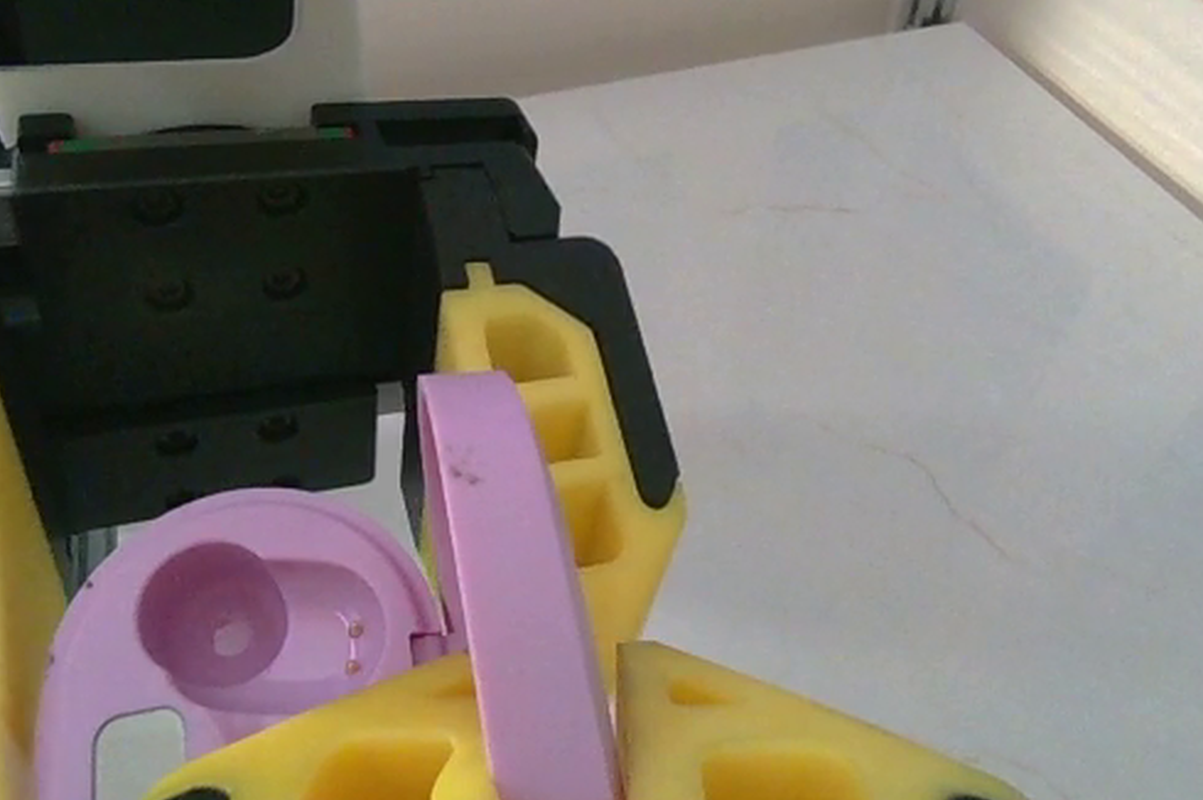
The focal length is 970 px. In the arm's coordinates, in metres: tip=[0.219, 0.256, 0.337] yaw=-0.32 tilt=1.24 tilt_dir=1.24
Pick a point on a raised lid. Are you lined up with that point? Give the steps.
Raised lid: pixel (514, 587)
Where the gripper would land if lowered vertically: (583, 685)
Gap right in the picture ≈ -0.006 m
Gap up in the picture ≈ -0.007 m (measured parallel to the ground, though from here the point appears above the landing spot)
Picture right, in the arm's axes = (cos(yaw), sin(yaw)) = (cos(-0.32), sin(-0.32)) = (0.949, -0.315)
Picture up, in the arm's axes = (-sin(yaw), cos(yaw)) = (0.315, 0.949)
Move = gap right * picture right + gap up * picture up = -0.006 * (0.949, -0.315) + (-0.007) * (0.315, 0.949) = (-0.008, -0.005) m
Target = tip + move = (0.219, 0.256) + (-0.008, -0.005) = (0.211, 0.251) m
Length of the move = sqrt((-0.008)^2 + (-0.005)^2) = 0.009 m
Lined up (within 0.02 m)? 0.009 < 0.02, so yes
